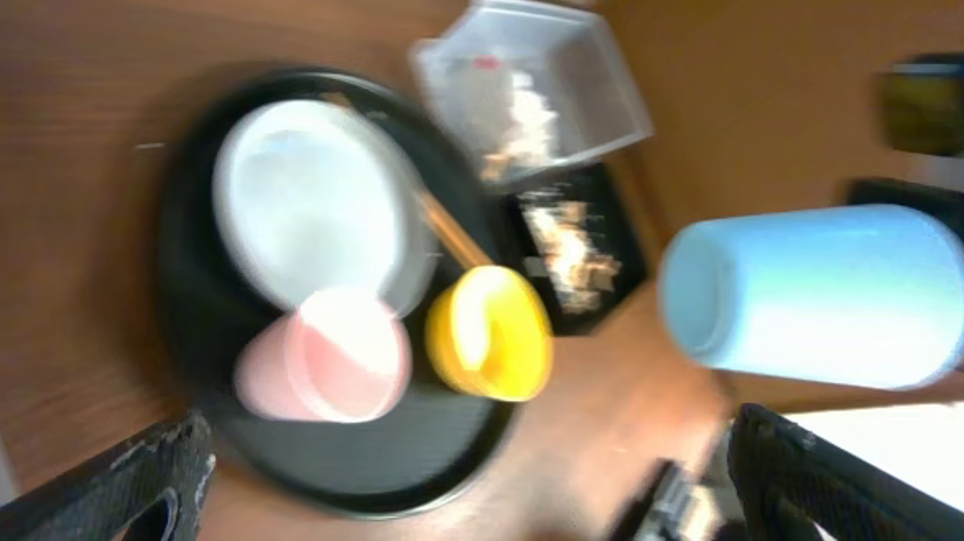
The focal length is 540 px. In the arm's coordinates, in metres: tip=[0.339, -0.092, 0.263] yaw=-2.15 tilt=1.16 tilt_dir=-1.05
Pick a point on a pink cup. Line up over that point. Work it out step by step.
Pink cup: at (324, 365)
Where the gripper would land: (74, 494)
Error right in the image ≈ 0.099 m
Error up in the image ≈ 0.077 m
Image right, in the arm's axes = (cos(yaw), sin(yaw)) = (cos(-2.15), sin(-2.15)) = (-0.547, -0.837)
Image up, in the arm's axes = (-sin(yaw), cos(yaw)) = (0.837, -0.547)
Move = error right × image right + error up × image up = 0.099 × (-0.547, -0.837) + 0.077 × (0.837, -0.547) = (0.010, -0.125) m
New position = tip + move = (0.339, -0.092) + (0.010, -0.125) = (0.349, -0.217) m
Length of the move = √(0.010² + (-0.125)²) = 0.125 m
Lined up already (within 0.02 m)? 0.125 ≥ 0.02, so no
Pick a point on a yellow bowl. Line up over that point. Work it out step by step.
Yellow bowl: at (489, 329)
Where the gripper would land: (74, 494)
Error right in the image ≈ 0.299 m
Error up in the image ≈ 0.164 m
Image right, in the arm's axes = (cos(yaw), sin(yaw)) = (cos(-2.15), sin(-2.15)) = (-0.547, -0.837)
Image up, in the arm's axes = (-sin(yaw), cos(yaw)) = (0.837, -0.547)
Move = error right × image right + error up × image up = 0.299 × (-0.547, -0.837) + 0.164 × (0.837, -0.547) = (-0.026, -0.340) m
New position = tip + move = (0.339, -0.092) + (-0.026, -0.340) = (0.313, -0.432) m
Length of the move = √((-0.026)² + (-0.340)²) = 0.341 m
Lined up already (within 0.02 m)? 0.341 ≥ 0.02, so no
